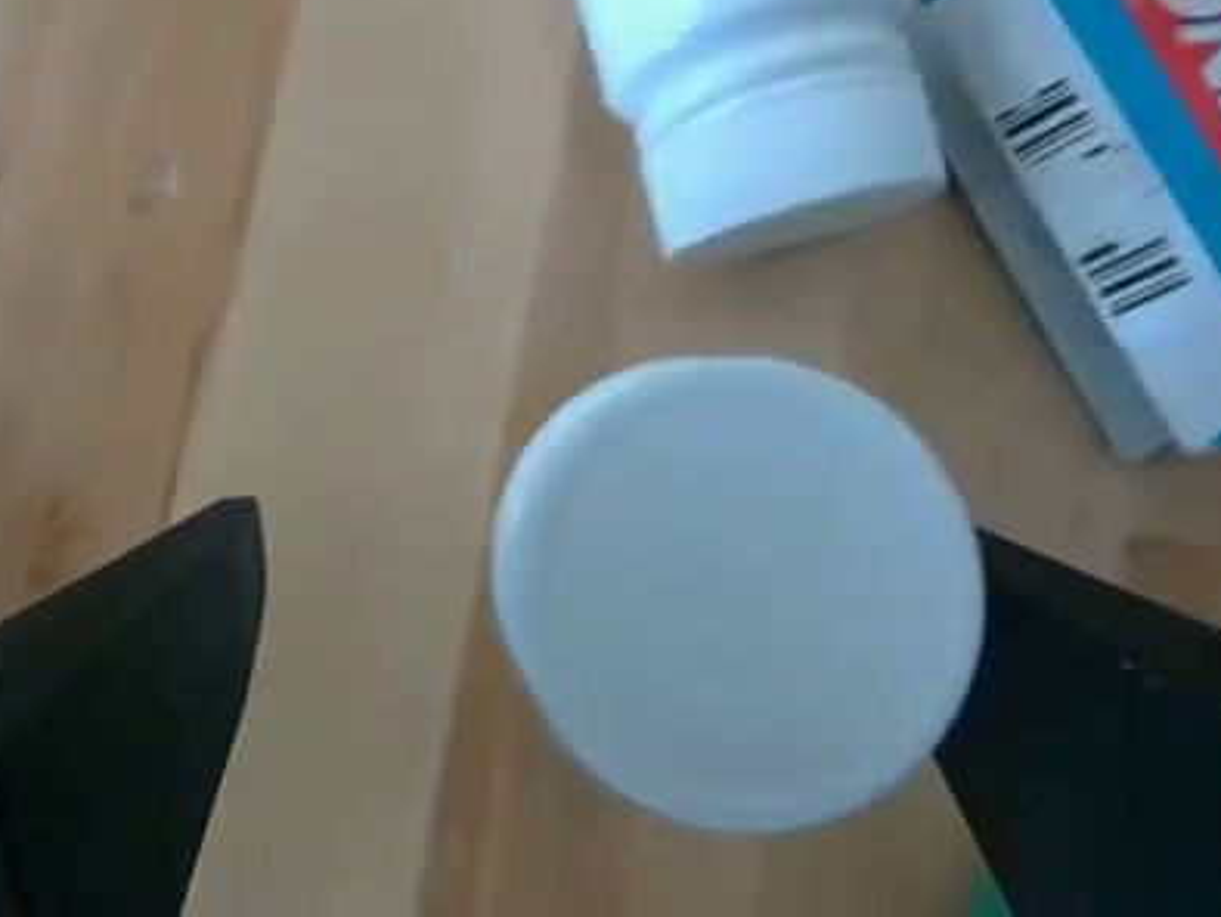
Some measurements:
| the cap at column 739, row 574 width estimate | 3.2 cm |
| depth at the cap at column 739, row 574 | 6.6 cm |
